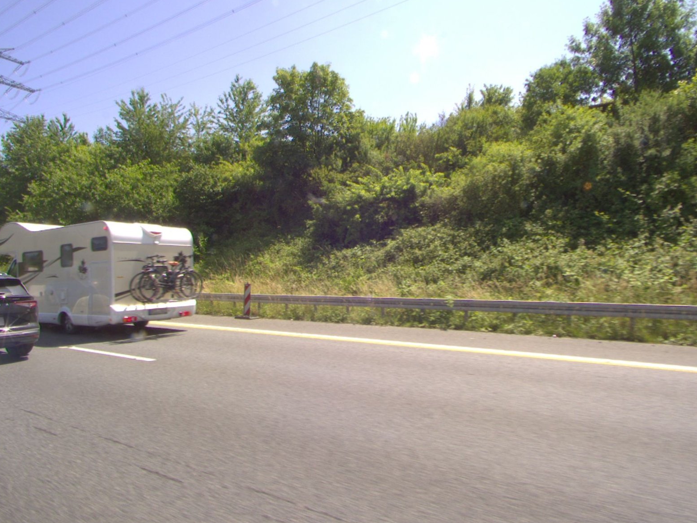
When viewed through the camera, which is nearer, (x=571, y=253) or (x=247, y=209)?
(x=571, y=253)

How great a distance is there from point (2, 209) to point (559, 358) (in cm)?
5162

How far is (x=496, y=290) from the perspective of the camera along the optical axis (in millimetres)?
14186

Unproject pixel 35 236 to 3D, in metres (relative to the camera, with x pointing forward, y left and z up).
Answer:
(12.59, 8.81, 0.68)

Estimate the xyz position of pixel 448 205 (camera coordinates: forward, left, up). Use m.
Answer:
(18.68, -4.26, 2.30)

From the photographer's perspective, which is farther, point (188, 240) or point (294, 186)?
point (294, 186)

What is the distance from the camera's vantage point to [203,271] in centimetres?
1116

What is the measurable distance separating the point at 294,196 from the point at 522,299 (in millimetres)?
16778

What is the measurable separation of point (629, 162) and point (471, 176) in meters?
5.63

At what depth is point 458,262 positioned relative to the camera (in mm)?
15453

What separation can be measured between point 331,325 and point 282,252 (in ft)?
29.7

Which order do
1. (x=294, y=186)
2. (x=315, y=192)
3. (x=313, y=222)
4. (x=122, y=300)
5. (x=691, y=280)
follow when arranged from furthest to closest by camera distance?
1. (x=294, y=186)
2. (x=315, y=192)
3. (x=313, y=222)
4. (x=691, y=280)
5. (x=122, y=300)

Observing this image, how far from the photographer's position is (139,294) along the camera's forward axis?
1052cm

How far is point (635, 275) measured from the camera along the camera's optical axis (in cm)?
1186

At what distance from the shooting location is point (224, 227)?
28689 millimetres

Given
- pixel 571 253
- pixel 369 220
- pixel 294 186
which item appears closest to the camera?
pixel 571 253

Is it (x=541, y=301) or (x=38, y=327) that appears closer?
(x=38, y=327)

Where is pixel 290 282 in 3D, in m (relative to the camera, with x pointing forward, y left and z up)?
(19.22, 2.53, -0.88)

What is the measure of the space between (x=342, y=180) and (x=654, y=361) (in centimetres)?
1814

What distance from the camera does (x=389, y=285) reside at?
1617 cm

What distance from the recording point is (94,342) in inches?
393

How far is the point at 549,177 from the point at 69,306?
16.7m

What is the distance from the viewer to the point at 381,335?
10.8 m
